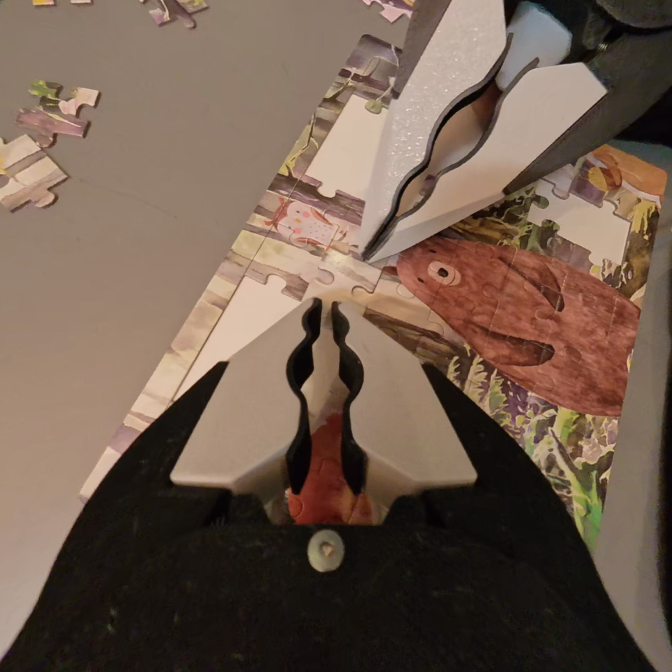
the spot at pixel (591, 158) depth (inches): 8
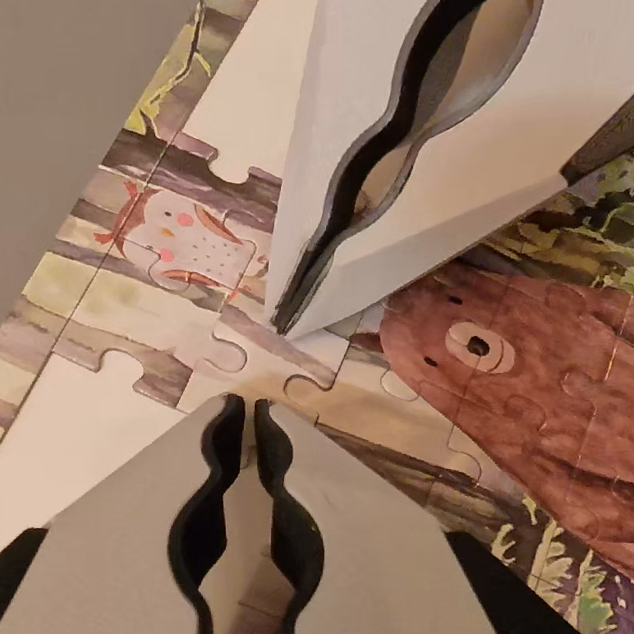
the spot at pixel (575, 435) depth (inches): 7
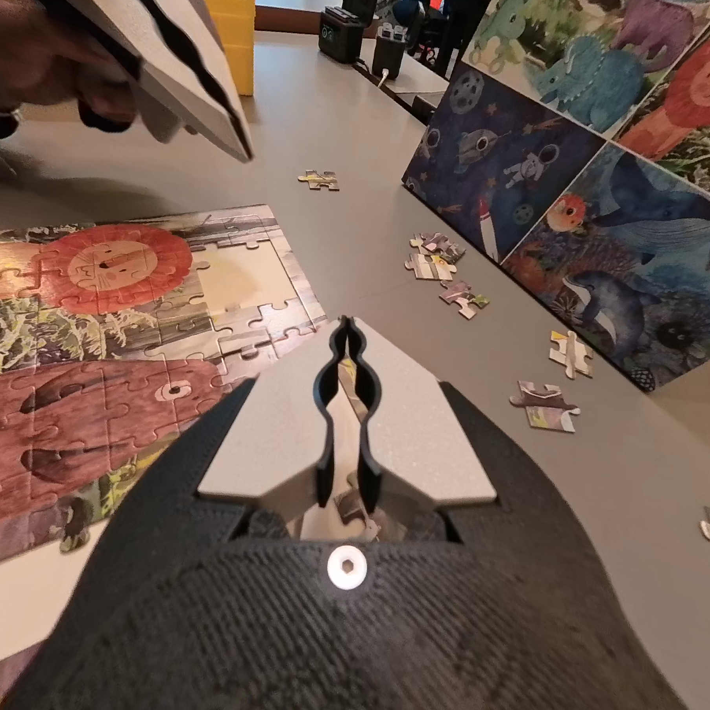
the spot at pixel (16, 496) depth (inches): 6
